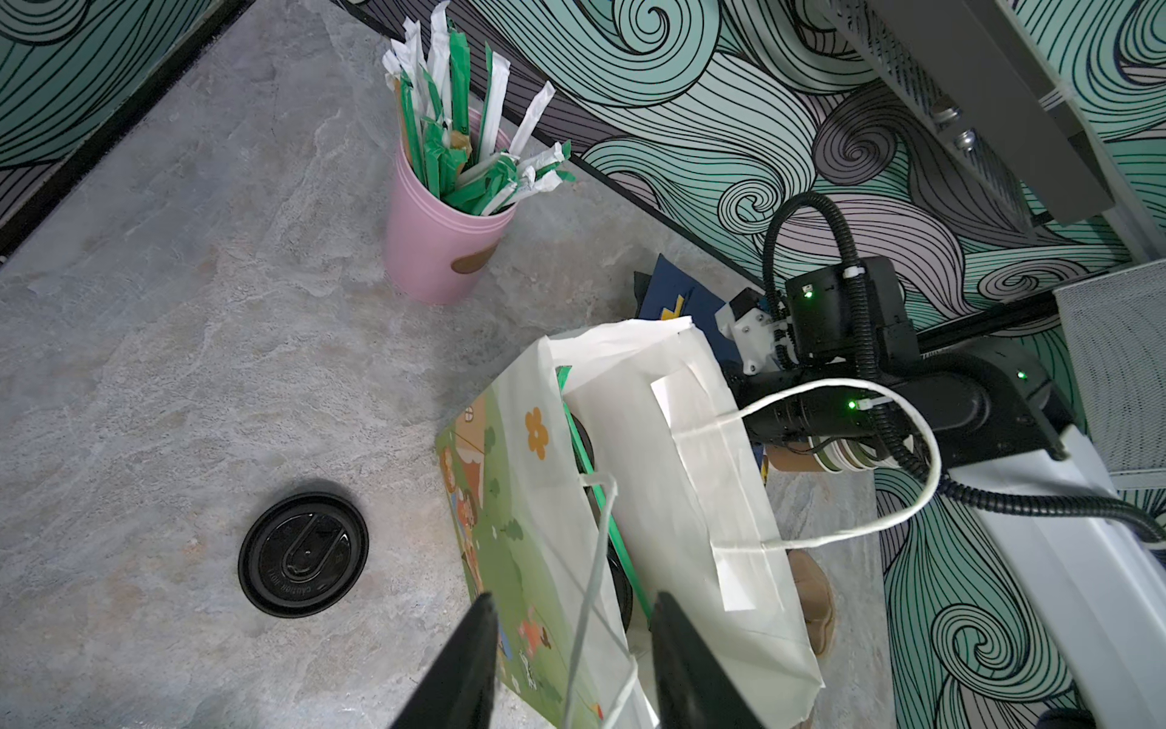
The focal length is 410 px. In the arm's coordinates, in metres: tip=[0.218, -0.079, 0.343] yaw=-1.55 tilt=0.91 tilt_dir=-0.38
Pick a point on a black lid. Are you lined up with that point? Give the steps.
Black lid: at (305, 545)
Going straight down, the gripper lands at: (404, 556)
Gap right in the image ≈ -0.077 m
Gap up in the image ≈ 0.011 m
Image right, in the arm's axes = (cos(yaw), sin(yaw)) = (cos(-1.55), sin(-1.55)) = (0.021, -1.000)
Image up, in the arm's axes = (-sin(yaw), cos(yaw)) = (1.000, 0.021)
Move = gap right * image right + gap up * image up = -0.077 * (0.021, -1.000) + 0.011 * (1.000, 0.021) = (0.009, 0.077) m
Goal = tip + move = (0.218, -0.079) + (0.009, 0.077) = (0.227, -0.002) m
Distance to move = sqrt(0.009^2 + 0.077^2) = 0.078 m
Lined up (within 0.02 m)? 0.078 >= 0.02, so no
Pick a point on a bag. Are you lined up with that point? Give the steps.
Bag: at (645, 386)
Going straight down, the gripper lands at: (404, 556)
Gap right in the image ≈ 0.121 m
Gap up in the image ≈ 0.107 m
Image right, in the arm's axes = (cos(yaw), sin(yaw)) = (cos(-1.55), sin(-1.55)) = (0.021, -1.000)
Image up, in the arm's axes = (-sin(yaw), cos(yaw)) = (1.000, 0.021)
Move = gap right * image right + gap up * image up = 0.121 * (0.021, -1.000) + 0.107 * (1.000, 0.021) = (0.110, -0.119) m
Goal = tip + move = (0.218, -0.079) + (0.110, -0.119) = (0.328, -0.198) m
Distance to move = sqrt(0.110^2 + (-0.119)^2) = 0.162 m
Lined up (within 0.02 m)? 0.162 >= 0.02, so no
